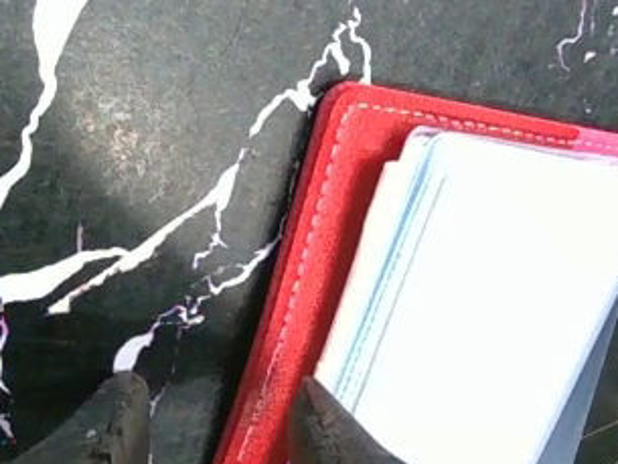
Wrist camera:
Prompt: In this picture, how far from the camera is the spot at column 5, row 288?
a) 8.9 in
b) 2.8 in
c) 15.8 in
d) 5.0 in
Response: d) 5.0 in

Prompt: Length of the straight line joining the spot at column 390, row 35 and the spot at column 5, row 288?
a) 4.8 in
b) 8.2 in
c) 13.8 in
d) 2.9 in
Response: d) 2.9 in

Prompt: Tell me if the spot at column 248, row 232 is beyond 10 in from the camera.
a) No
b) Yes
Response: a) No

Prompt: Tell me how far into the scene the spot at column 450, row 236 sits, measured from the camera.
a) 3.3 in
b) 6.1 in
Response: b) 6.1 in

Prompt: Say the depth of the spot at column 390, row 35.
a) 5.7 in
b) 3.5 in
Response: a) 5.7 in

